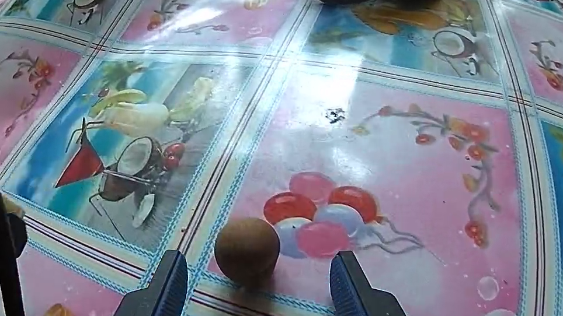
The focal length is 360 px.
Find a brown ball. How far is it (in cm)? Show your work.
Pixel: (248, 243)
Edge pixels: (232, 279), (262, 219)
Apparent span = √((262 − 232)² + (279 − 219)²) = 67 px
Actual span ≈ 2.4 cm
Distance = focal length × actual span ÷ apparent span = 360 × 2.4 ÷ 67 = 12.9 cm
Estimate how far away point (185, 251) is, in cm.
14.5
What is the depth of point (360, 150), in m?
0.162
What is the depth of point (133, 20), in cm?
26.9
